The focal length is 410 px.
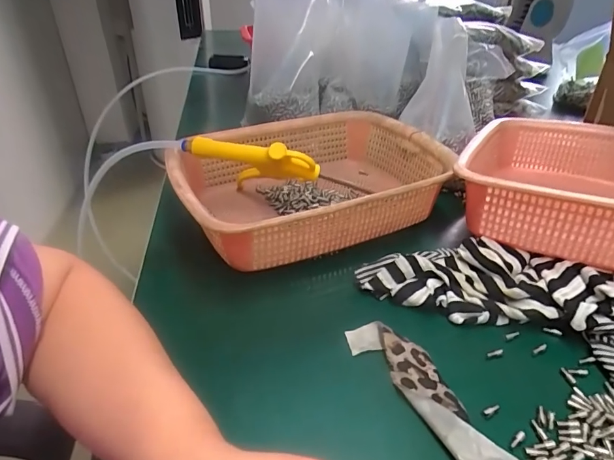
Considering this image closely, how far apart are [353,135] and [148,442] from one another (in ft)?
1.51

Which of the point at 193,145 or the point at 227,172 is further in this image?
the point at 227,172

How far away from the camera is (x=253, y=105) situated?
26.15 inches

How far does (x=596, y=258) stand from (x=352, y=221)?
21.1 cm

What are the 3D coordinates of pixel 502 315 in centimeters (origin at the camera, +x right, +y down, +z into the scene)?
(16.6, 7.2, 35.0)

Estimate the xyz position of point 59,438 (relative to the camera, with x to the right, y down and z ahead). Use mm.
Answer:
(-248, 208, 414)

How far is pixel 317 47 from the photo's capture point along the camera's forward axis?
0.62 meters

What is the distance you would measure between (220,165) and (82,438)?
35.6cm

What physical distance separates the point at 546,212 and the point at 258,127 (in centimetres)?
34.1

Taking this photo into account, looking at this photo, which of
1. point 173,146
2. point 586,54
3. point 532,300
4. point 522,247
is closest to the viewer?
point 532,300

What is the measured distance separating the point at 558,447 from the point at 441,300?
0.13 meters

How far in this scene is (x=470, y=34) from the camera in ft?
2.33

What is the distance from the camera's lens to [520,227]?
37.5 cm

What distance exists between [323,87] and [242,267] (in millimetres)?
445

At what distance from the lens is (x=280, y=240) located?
37.9cm

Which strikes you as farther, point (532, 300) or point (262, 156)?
point (262, 156)

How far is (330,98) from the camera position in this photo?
0.69 metres

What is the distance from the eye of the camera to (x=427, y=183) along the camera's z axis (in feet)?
1.33

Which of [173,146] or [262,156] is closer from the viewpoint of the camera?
[262,156]

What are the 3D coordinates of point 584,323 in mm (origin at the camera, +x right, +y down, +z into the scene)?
(216, 72, 322)

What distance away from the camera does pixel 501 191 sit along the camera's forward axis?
36.6cm

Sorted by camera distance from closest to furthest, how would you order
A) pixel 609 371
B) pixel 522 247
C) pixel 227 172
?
pixel 609 371, pixel 522 247, pixel 227 172

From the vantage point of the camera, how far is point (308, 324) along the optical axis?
39.8 centimetres
